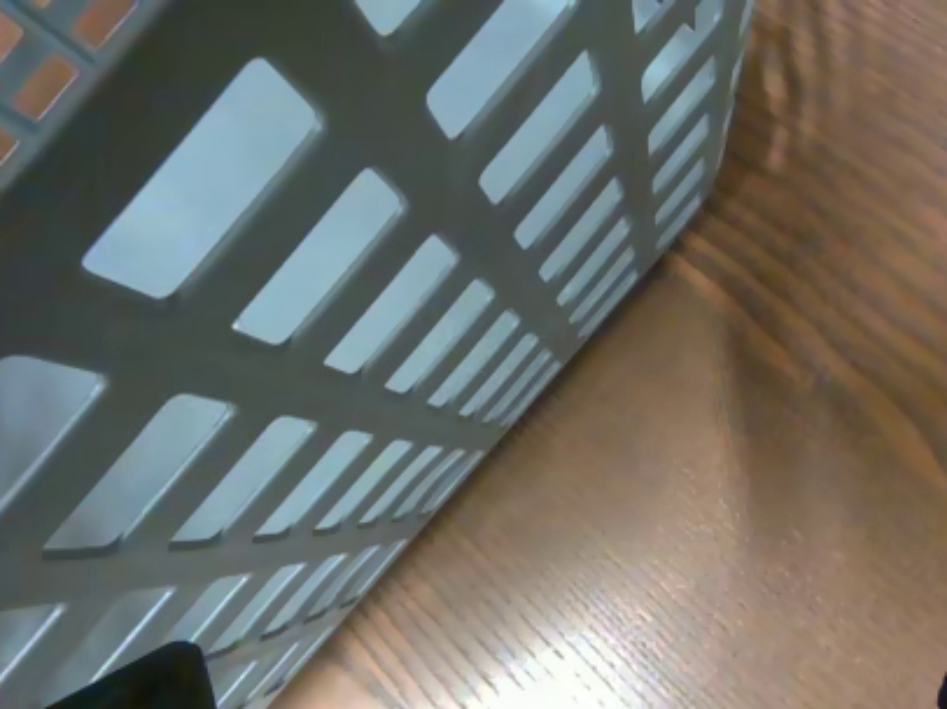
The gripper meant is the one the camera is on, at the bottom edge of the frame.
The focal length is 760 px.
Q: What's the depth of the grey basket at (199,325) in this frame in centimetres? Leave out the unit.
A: 8.4
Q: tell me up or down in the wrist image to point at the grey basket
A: up
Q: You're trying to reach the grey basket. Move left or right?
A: left
